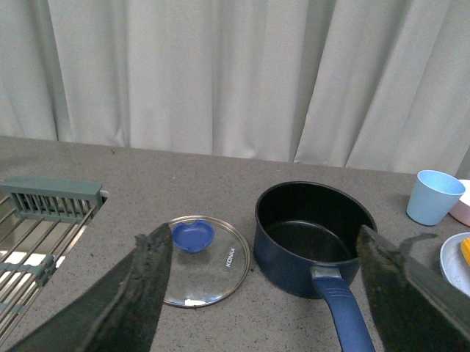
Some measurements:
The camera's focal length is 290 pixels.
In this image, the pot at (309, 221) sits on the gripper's right.
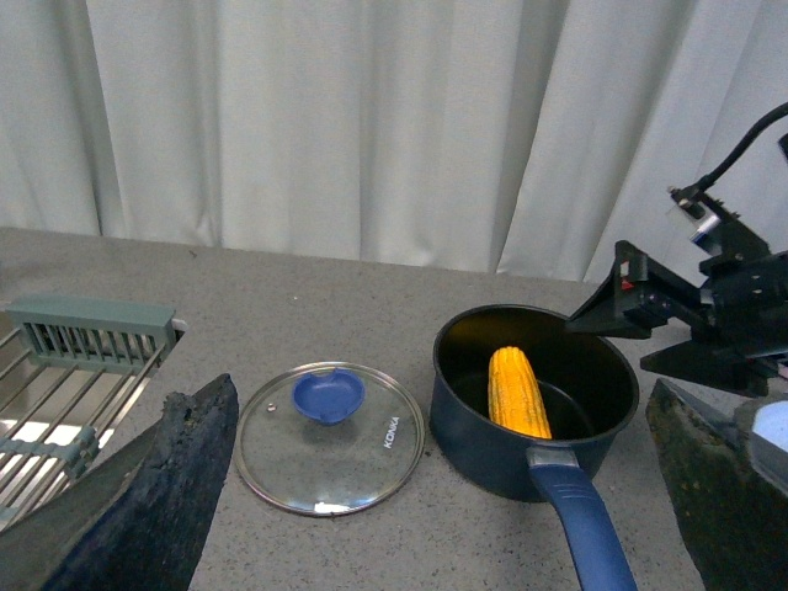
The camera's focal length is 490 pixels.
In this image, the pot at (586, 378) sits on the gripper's right.
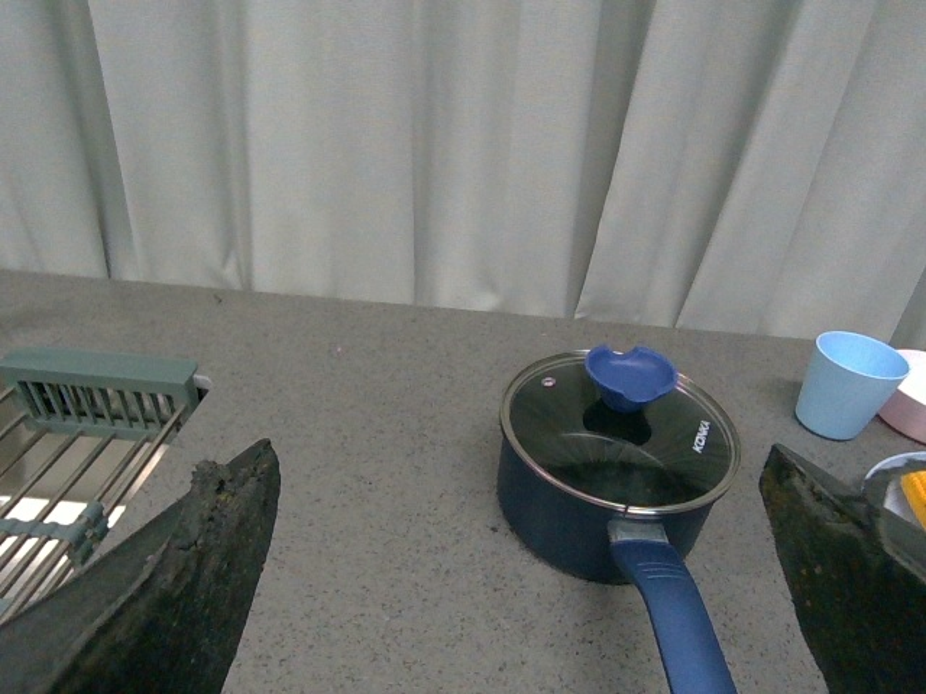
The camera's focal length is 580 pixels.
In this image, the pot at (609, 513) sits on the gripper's right.
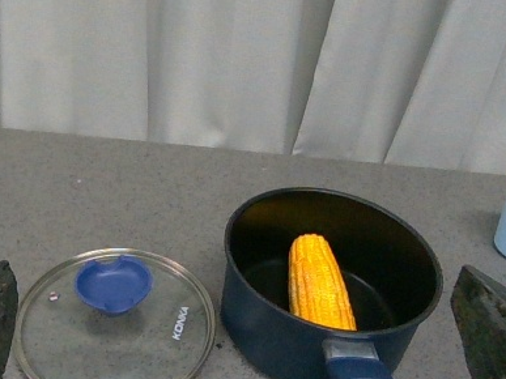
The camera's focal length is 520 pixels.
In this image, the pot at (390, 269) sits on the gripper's right.
